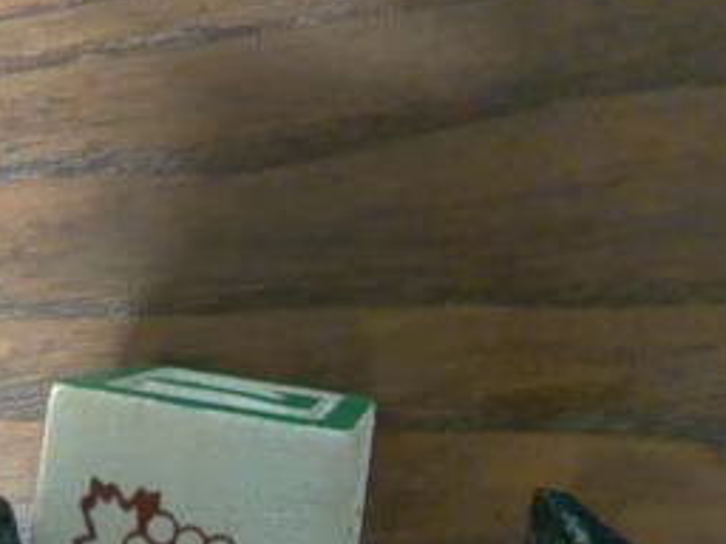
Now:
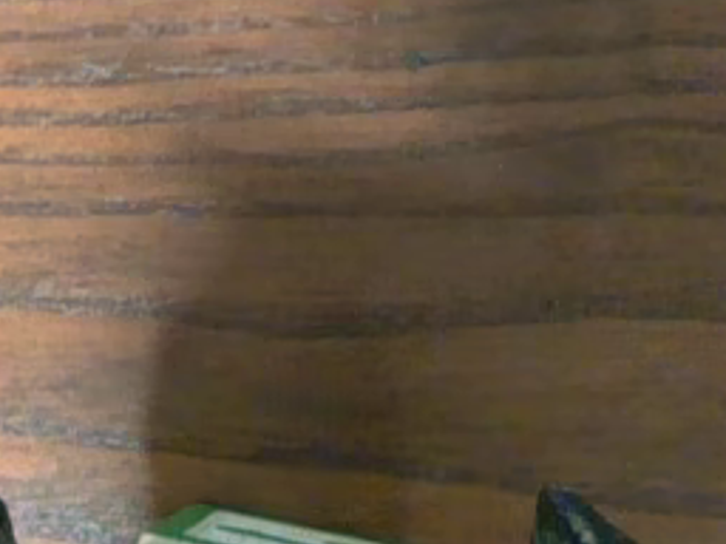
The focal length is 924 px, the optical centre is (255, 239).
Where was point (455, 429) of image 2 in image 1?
[428, 246]
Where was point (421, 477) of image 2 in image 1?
[396, 303]
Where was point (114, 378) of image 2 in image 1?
[57, 243]
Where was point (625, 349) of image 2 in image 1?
[610, 131]
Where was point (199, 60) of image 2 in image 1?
out of view
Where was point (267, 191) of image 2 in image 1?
[194, 17]
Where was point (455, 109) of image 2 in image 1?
out of view
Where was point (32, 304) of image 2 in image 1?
out of view
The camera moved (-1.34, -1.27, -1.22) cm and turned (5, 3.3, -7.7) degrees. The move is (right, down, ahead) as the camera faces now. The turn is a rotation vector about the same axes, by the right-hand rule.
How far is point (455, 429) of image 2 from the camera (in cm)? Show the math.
Same point in image 1: (428, 246)
Lens distortion: small
With the camera's turn undone = (428, 246) rotated by (-5, -3.3, 7.7) degrees = (366, 346)
Parallax in x = 366 − 455 = -89 px
Pixels from centre = 366 − 255 = 111 px
Depth = (focal length × move right − pixels from centre × move ahead) / parallax = (924 × (-1.34) − 111 × (-1.22)) / (-89) = (-1238.16 − (-135.42)) / (-89) = -1102.74 / (-89) = 12.4 cm
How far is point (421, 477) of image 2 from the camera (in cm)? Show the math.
Same point in image 1: (396, 303)
Lens distortion: small
With the camera's turn undone = (396, 303) rotated by (-5, -3.3, 7.7) degrees = (328, 399)
Parallax in x = 328 − 421 = -93 px
Pixels from centre = 328 − 255 = 73 px
Depth = (focal length × move right − pixels from centre × move ahead) / parallax = (924 × (-1.34) − 73 × (-1.22)) / (-93) = (-1238.16 − (-89.06)) / (-93) = -1149.1 / (-93) = 12.4 cm
